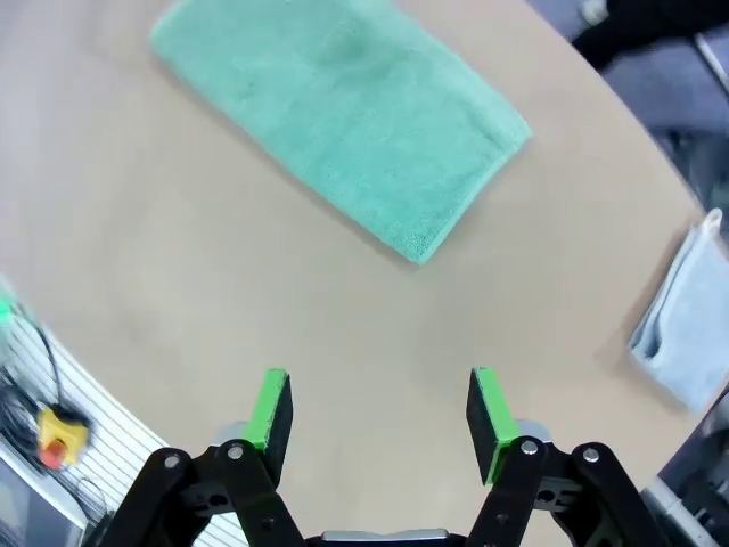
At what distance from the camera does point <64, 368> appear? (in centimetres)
54.0
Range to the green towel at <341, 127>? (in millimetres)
344
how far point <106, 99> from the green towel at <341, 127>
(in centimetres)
25.0
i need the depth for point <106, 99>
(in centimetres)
33.5
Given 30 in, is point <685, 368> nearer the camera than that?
yes
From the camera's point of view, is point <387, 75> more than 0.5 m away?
no
